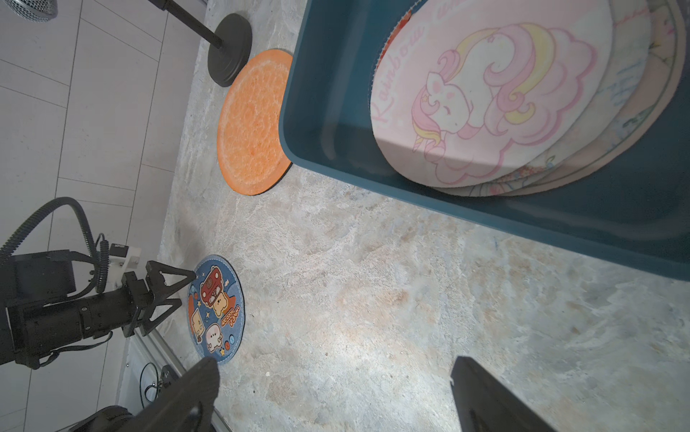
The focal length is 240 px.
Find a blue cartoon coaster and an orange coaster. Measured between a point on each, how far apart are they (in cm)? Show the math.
Blue cartoon coaster: at (216, 300), depth ≈ 44.5 cm
Orange coaster: at (252, 159), depth ≈ 40.3 cm
Difference across the image ≈ 24.4 cm
Depth difference = 44.5 − 40.3 = 4.2 cm
Distance = √(difference across the image² + depth difference²) = √(24.4² + 4.2²) = 24.8 cm
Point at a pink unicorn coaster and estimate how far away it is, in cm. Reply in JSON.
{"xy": [490, 72], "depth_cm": 20.7}
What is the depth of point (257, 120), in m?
0.401
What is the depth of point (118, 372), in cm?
67.3
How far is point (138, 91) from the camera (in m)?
0.534
